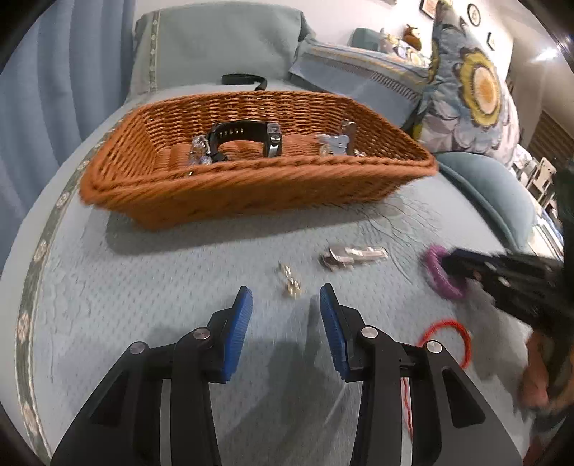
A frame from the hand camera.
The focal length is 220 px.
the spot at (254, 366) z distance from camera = 4 in
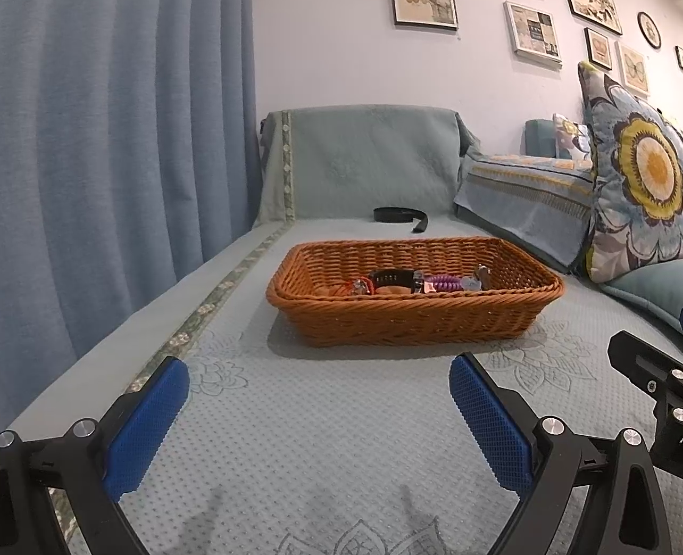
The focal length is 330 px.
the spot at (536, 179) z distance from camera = 27 in
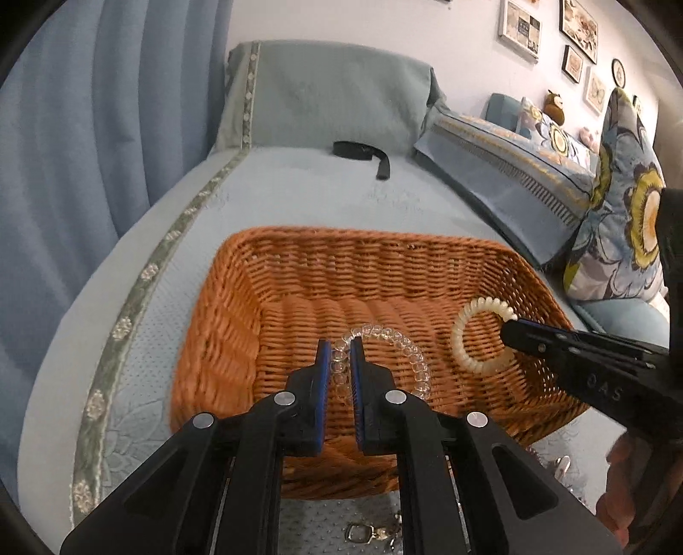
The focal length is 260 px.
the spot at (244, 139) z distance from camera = 31 in
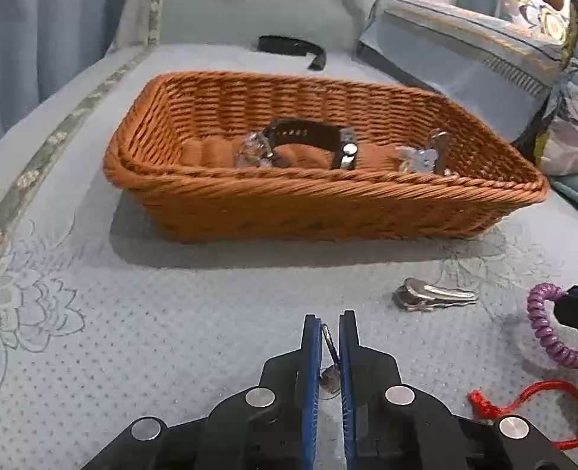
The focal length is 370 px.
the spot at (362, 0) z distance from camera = 38 in
